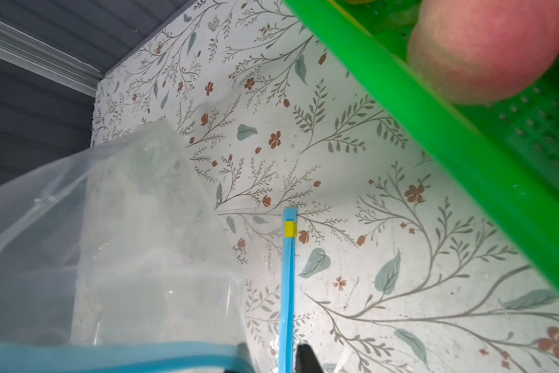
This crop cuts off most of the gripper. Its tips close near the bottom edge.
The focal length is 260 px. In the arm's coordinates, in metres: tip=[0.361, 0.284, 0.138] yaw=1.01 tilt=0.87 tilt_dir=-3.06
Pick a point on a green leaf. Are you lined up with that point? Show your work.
Green leaf: at (319, 261)
Going straight down, the gripper lands at: (374, 310)
Gap right in the image ≈ -0.044 m
Gap up in the image ≈ 0.034 m
Image right, in the arm's axes = (cos(yaw), sin(yaw)) = (cos(1.01), sin(1.01)) = (0.532, 0.847)
Image up, in the arm's axes = (-sin(yaw), cos(yaw)) = (-0.847, 0.532)
Move = gap right × image right + gap up × image up = -0.044 × (0.532, 0.847) + 0.034 × (-0.847, 0.532) = (-0.052, -0.019) m
Target = tip + move = (0.361, 0.284) + (-0.052, -0.019) = (0.309, 0.265) m
Length of the move = √((-0.052)² + (-0.019)²) = 0.055 m
Lined up (within 0.02 m)? 0.055 ≥ 0.02, so no
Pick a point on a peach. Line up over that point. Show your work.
Peach: at (489, 36)
Going straight down, the gripper lands at: (374, 310)
Gap right in the image ≈ 0.080 m
Gap up in the image ≈ 0.129 m
Image right, in the arm's axes = (cos(yaw), sin(yaw)) = (cos(1.01), sin(1.01)) = (0.532, 0.847)
Image up, in the arm's axes = (-sin(yaw), cos(yaw)) = (-0.847, 0.532)
Move = gap right × image right + gap up × image up = 0.080 × (0.532, 0.847) + 0.129 × (-0.847, 0.532) = (-0.067, 0.136) m
Target = tip + move = (0.361, 0.284) + (-0.067, 0.136) = (0.294, 0.420) m
Length of the move = √((-0.067)² + 0.136²) = 0.152 m
Already lined up (within 0.02 m)? 0.152 ≥ 0.02, so no
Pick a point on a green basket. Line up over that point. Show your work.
Green basket: at (535, 155)
Going straight down, the gripper lands at: (374, 310)
Gap right in the image ≈ 0.100 m
Gap up in the image ≈ 0.091 m
Image right, in the arm's axes = (cos(yaw), sin(yaw)) = (cos(1.01), sin(1.01)) = (0.532, 0.847)
Image up, in the arm's axes = (-sin(yaw), cos(yaw)) = (-0.847, 0.532)
Move = gap right × image right + gap up × image up = 0.100 × (0.532, 0.847) + 0.091 × (-0.847, 0.532) = (-0.024, 0.133) m
Target = tip + move = (0.361, 0.284) + (-0.024, 0.133) = (0.337, 0.417) m
Length of the move = √((-0.024)² + 0.133²) = 0.135 m
Already lined up (within 0.02 m)? 0.135 ≥ 0.02, so no
